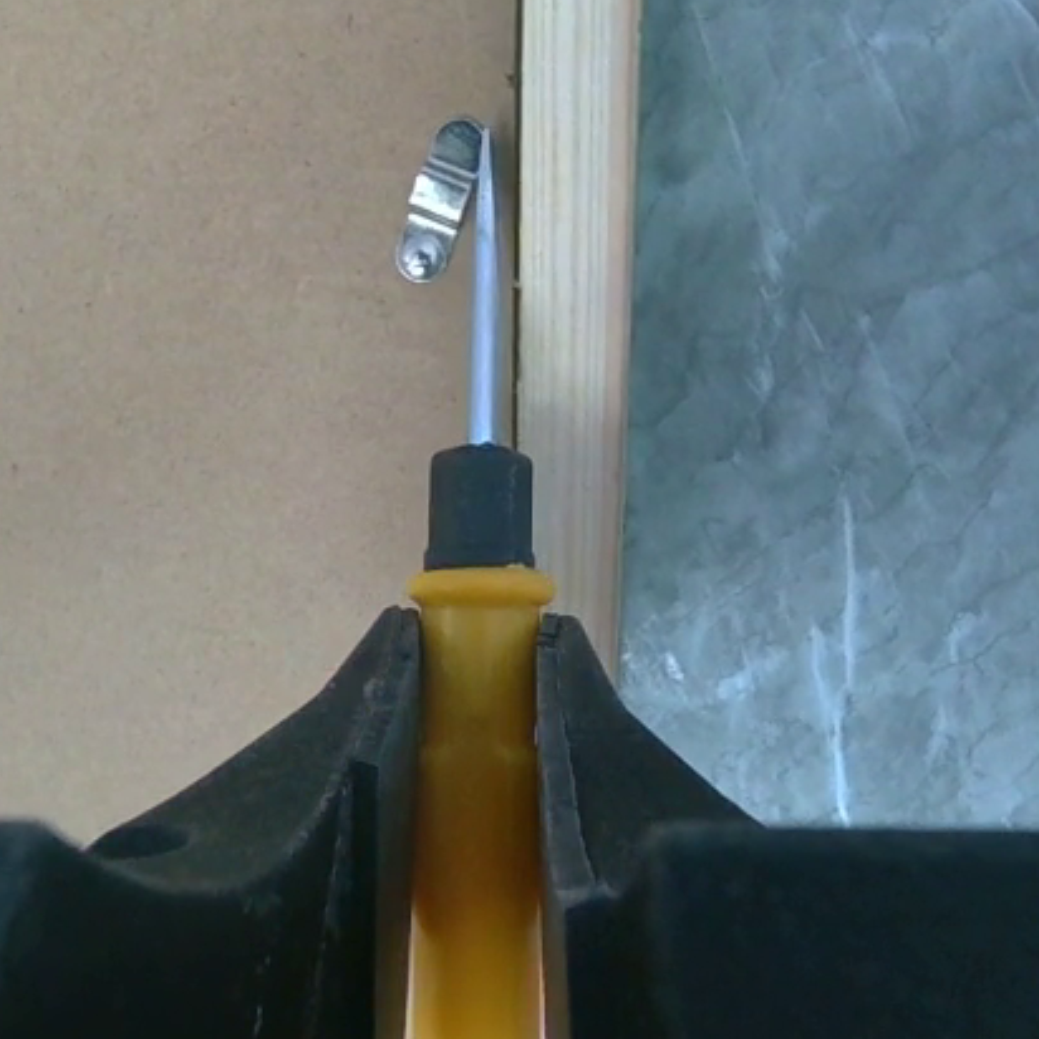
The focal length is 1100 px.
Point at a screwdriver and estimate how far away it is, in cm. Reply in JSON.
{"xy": [480, 591], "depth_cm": 12.7}
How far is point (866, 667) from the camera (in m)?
0.179
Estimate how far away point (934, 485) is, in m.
0.170
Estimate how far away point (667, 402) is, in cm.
17.1
